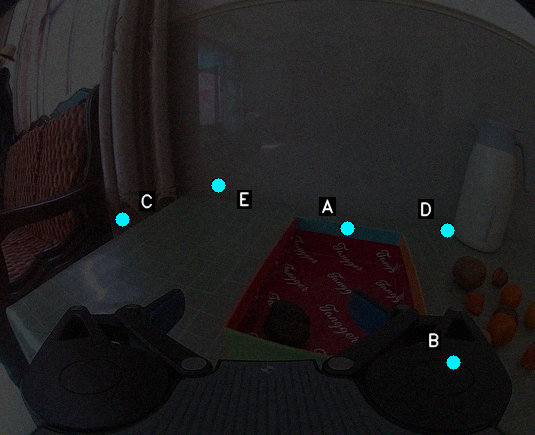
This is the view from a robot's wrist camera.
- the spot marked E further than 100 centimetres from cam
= nope
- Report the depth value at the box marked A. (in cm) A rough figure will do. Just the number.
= 35
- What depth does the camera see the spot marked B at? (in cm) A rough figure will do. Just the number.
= 5
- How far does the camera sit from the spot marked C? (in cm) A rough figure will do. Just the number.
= 61
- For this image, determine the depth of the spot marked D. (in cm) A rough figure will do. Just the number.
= 45
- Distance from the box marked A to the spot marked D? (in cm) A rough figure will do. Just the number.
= 30
